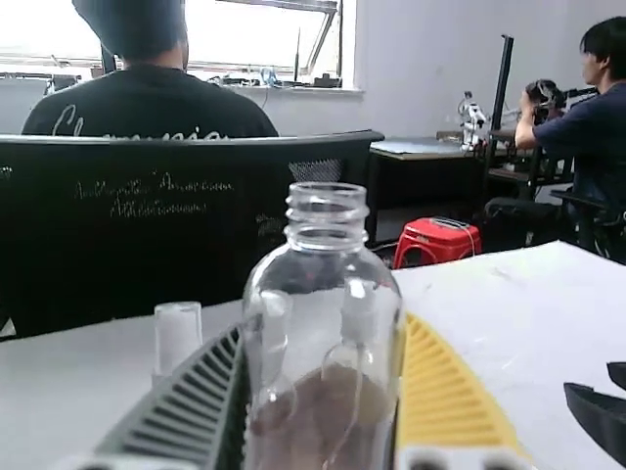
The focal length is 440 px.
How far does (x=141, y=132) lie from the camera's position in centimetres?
67.7

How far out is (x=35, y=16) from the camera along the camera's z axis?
6.691ft

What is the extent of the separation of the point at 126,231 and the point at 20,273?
0.427 ft

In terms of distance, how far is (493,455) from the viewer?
7.3cm

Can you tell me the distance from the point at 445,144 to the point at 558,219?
88.3 centimetres

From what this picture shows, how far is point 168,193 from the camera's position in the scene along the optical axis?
1.634ft

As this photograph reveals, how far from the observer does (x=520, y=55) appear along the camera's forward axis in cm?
285.3

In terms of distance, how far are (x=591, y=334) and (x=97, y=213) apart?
52.7 cm

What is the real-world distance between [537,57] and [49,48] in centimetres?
282.2

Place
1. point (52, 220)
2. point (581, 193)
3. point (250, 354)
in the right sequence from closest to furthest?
1. point (250, 354)
2. point (52, 220)
3. point (581, 193)

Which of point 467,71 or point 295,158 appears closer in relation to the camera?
point 295,158

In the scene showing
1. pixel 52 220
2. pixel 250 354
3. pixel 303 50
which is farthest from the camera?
pixel 303 50

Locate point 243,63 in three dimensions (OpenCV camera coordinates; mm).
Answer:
(-391, -947, 2426)

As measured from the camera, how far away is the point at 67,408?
1.120 ft

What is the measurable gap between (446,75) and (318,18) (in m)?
0.891

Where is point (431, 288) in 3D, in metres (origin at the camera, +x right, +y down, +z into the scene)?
(0.142, 0.063, 0.534)

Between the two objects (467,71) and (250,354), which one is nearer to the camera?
(250,354)

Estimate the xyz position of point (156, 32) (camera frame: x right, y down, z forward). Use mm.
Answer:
(-248, -318, 694)

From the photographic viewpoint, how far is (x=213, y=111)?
28.42 inches

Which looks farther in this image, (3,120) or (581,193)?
(3,120)

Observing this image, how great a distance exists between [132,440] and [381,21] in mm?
2833

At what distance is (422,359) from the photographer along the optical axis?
10.6 cm

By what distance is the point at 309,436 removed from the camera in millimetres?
102
